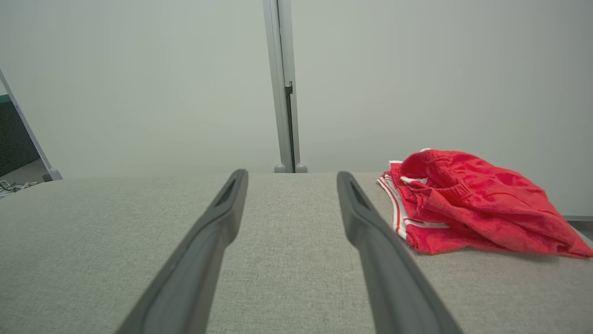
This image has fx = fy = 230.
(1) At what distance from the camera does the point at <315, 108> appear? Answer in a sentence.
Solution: From the viewpoint of this photo, the point at <315, 108> is 67.0 cm away.
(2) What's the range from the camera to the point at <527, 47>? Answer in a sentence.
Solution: The range from the camera to the point at <527, 47> is 53.5 cm.
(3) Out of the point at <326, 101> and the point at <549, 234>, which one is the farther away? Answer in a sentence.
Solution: As for the point at <326, 101> and the point at <549, 234>, the farther away is the point at <326, 101>.
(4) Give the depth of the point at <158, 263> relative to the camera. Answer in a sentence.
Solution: Looking through the camera, the point at <158, 263> is about 25.9 cm away.
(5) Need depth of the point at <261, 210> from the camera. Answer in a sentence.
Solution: The range from the camera to the point at <261, 210> is 33.9 cm.
